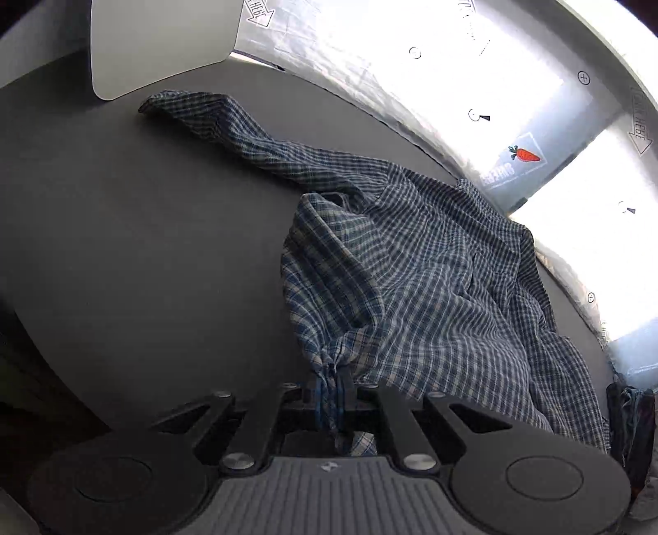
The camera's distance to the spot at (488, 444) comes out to 0.061 m.
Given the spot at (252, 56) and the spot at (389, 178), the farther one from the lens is the spot at (252, 56).
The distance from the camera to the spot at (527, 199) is 0.582 m.
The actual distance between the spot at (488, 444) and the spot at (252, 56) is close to 0.853 m.
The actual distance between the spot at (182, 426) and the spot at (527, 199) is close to 0.766 m.
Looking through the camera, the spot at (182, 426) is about 0.078 m away.
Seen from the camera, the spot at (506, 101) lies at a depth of 0.461 m.
